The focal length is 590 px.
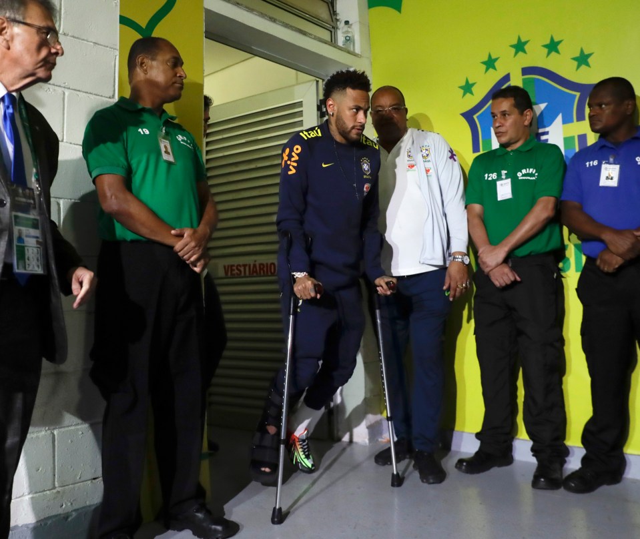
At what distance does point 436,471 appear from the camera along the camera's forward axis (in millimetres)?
2850

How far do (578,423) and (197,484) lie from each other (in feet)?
6.43

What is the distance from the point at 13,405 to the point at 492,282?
2.28m

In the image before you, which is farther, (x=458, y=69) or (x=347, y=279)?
(x=458, y=69)

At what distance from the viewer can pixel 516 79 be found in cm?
329

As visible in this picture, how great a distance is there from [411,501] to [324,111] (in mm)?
2438

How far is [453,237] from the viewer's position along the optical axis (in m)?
3.15

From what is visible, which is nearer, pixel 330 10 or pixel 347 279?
pixel 347 279

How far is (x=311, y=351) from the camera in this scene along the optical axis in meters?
2.67

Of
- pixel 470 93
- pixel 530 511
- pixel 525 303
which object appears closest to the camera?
pixel 530 511

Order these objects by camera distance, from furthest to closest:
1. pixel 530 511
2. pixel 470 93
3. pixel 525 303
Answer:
pixel 470 93 > pixel 525 303 > pixel 530 511

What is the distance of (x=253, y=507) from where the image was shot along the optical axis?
2.55 m

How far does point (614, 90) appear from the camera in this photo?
276cm

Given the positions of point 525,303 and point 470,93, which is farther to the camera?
point 470,93

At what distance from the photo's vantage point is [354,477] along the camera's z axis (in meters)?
2.96

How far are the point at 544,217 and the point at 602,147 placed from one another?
43 cm

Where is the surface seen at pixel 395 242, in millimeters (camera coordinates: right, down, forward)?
(407, -146, 3186)

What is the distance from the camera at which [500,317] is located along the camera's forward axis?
304cm

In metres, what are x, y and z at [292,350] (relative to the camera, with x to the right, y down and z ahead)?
(-0.12, 0.36, 2.62)

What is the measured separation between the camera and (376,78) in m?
3.93

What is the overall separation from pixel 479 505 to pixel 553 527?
34cm

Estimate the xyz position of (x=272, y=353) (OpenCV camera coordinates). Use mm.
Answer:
(-332, 586, 4129)

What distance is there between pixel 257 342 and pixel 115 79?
7.43 ft
